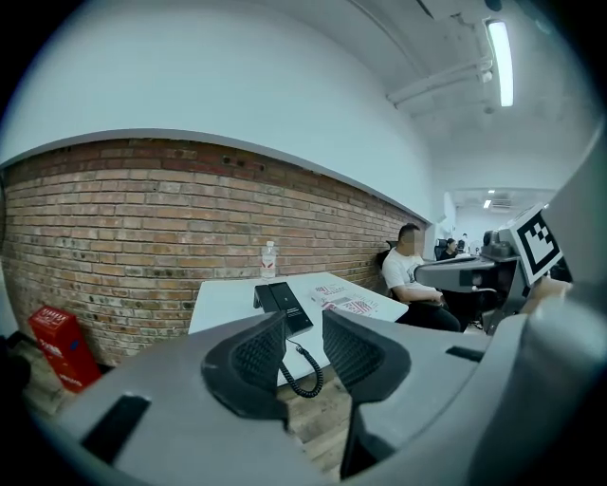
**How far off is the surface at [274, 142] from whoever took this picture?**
approximately 0.618 metres

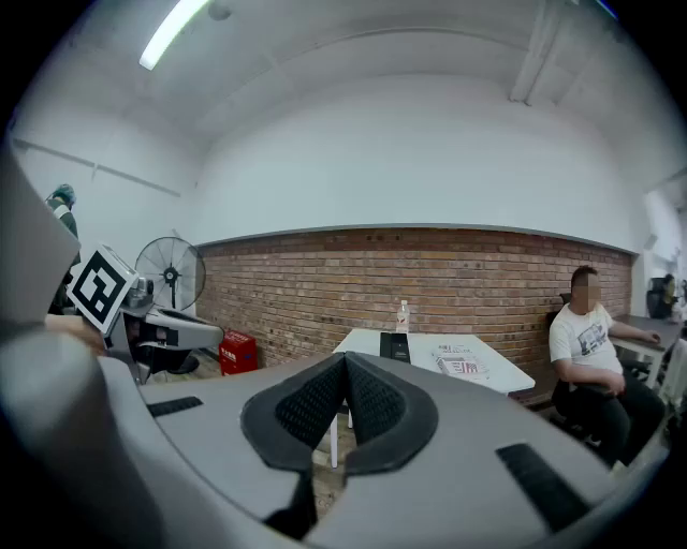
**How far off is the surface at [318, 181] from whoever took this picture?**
approximately 1.081 metres

